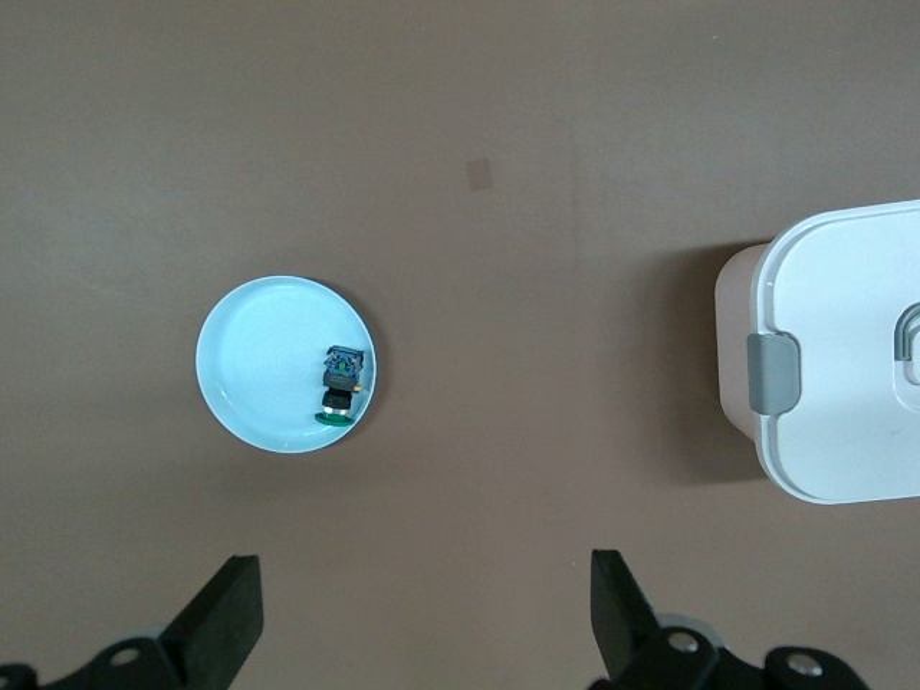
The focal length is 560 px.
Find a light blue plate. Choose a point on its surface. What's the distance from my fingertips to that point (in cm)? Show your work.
Where the fingertips would meet: pixel (429, 561), depth ≈ 16.4 cm
Light blue plate: pixel (266, 337), depth ≈ 57.9 cm
Ahead = object depth − fingertip depth = 57.9 − 16.4 = 41.5 cm
Right of the fingertips ≈ -19.6 cm
Down from the fingertips ≈ -7.7 cm
Distance = √(ahead² + right² + down²) = √(41.5² + (-19.6)² + (-7.7)²) = 46.5 cm
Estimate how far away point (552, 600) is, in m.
0.625
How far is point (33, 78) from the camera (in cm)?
54.4
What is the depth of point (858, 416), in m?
0.438
